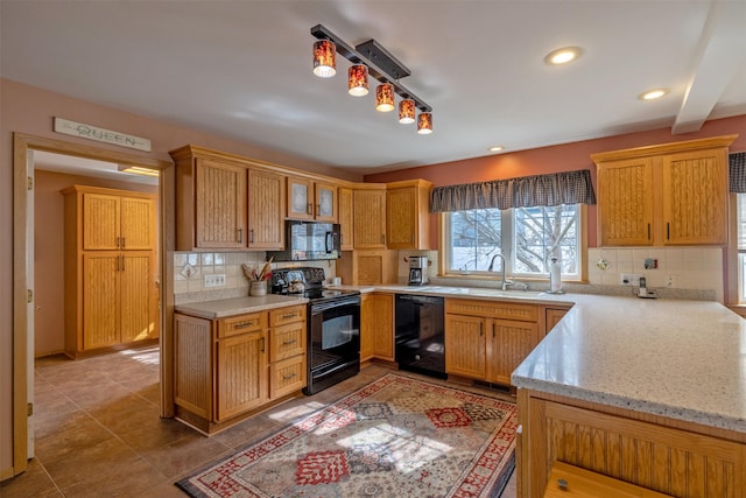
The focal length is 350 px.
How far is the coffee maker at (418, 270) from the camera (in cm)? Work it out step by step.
Edges: (418, 255), (418, 285)
Real size ~ 35.8 cm
Size in the image = 285 - 255 = 30 px
Distance from the camera = focal length * real size / size in the image = 350 * 35.8 / 30 = 417.7 cm
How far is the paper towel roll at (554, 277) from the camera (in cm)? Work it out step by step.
Edges: (555, 257), (555, 293)
Real size ~ 35.7 cm
Size in the image = 293 - 257 = 36 px
Distance from the camera = focal length * real size / size in the image = 350 * 35.7 / 36 = 347.1 cm
